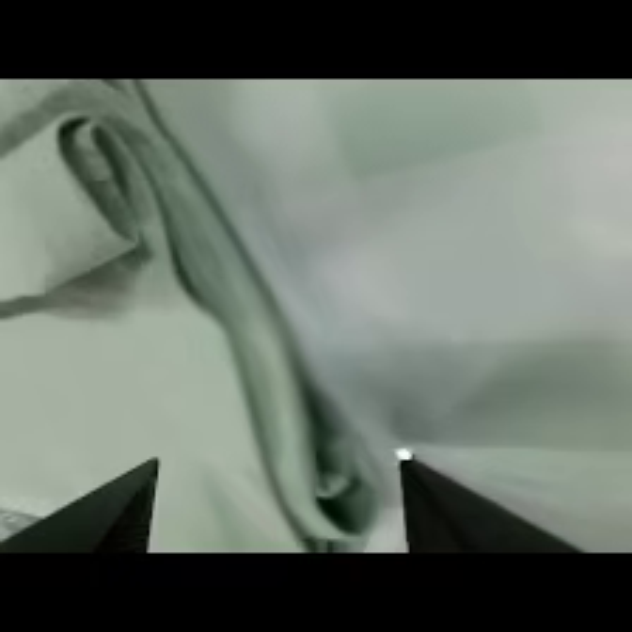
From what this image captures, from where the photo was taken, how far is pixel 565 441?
0.165 metres

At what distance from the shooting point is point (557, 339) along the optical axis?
150 mm

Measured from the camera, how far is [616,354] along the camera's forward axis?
14.5cm

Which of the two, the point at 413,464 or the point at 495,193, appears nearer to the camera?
the point at 495,193

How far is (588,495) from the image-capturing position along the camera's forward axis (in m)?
0.171

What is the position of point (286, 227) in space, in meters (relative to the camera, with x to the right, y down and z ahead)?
(0.003, -0.033, 0.170)

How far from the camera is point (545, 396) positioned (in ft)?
0.525

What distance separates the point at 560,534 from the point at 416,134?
119 mm

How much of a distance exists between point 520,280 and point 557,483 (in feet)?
0.203

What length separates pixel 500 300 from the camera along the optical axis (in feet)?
0.496

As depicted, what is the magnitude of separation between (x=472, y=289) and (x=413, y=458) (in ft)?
0.210

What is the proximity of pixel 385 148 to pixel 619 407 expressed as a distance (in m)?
0.081

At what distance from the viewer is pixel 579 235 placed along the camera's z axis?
134 millimetres

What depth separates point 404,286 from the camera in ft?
0.533

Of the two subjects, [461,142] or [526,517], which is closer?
[461,142]

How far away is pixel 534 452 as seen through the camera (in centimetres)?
17.2

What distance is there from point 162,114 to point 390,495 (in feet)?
0.444

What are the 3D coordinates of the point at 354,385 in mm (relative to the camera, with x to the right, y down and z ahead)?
(24, 10, 191)

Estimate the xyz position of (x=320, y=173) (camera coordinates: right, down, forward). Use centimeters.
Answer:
(1.1, -4.3, 15.6)

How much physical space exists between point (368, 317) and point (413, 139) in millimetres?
50

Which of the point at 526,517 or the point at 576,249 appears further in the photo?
the point at 526,517
